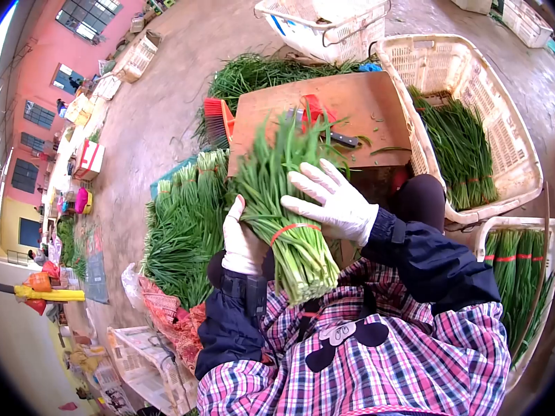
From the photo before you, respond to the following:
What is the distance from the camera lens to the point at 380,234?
0.303 meters

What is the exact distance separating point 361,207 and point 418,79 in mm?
870

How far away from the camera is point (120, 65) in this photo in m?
1.788

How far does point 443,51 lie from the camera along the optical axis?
0.491 metres

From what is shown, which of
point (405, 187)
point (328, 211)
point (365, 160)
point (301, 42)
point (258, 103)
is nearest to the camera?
point (328, 211)

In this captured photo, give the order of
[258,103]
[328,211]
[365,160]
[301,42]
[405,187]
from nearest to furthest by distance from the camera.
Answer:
1. [328,211]
2. [405,187]
3. [365,160]
4. [258,103]
5. [301,42]

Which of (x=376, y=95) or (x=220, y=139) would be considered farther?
(x=220, y=139)

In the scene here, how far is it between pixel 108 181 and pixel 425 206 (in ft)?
8.697

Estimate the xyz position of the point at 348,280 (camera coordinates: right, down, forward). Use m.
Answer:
(0.182, 0.190, 0.506)

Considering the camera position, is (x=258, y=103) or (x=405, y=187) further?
(x=258, y=103)

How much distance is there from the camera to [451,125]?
618mm

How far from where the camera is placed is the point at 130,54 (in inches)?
66.78

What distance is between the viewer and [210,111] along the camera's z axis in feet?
3.356

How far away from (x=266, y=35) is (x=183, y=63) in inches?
36.01

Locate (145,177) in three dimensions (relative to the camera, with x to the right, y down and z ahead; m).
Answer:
(-1.025, -0.220, 1.416)

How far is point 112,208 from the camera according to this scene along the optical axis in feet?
5.339

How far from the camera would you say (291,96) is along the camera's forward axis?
2.267ft

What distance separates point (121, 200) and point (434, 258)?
213.0cm

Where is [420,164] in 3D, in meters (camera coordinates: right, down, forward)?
(0.466, -0.136, 0.567)

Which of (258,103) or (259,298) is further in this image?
(258,103)

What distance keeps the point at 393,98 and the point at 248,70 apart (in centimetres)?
85.9

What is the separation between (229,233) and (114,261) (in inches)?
71.33

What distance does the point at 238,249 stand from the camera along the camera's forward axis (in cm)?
35.4
